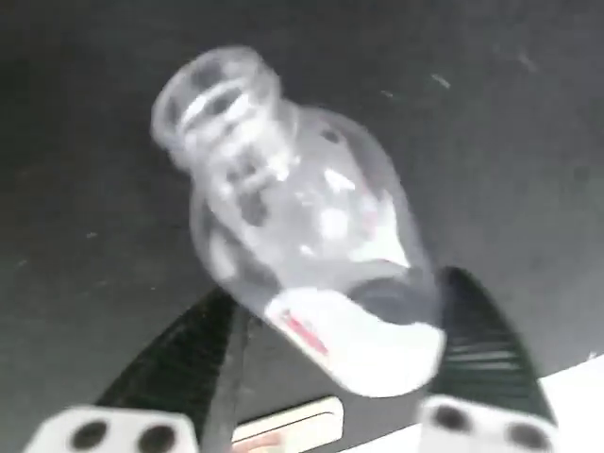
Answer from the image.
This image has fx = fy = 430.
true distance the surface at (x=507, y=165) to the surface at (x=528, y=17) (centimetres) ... 5.2
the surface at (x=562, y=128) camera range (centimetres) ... 14.0
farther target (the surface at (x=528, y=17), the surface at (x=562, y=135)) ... surface at (x=562, y=135)
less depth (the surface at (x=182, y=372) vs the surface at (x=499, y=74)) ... surface at (x=182, y=372)
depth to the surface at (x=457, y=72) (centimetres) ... 11.3
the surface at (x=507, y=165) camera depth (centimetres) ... 14.6
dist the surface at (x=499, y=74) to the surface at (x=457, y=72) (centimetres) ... 1.3
